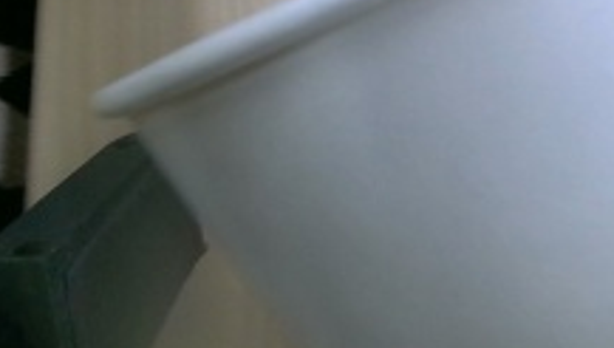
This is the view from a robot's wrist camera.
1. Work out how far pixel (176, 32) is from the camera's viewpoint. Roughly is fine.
It's 21 centimeters away.
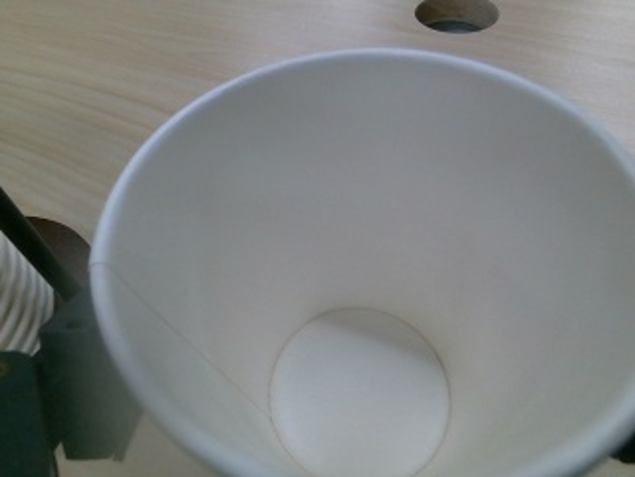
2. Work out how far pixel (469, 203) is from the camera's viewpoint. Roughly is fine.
It's 10 centimeters away.
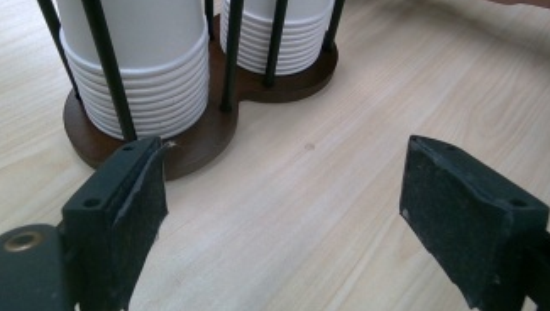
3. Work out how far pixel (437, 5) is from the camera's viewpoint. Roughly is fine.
It's 37 centimeters away.
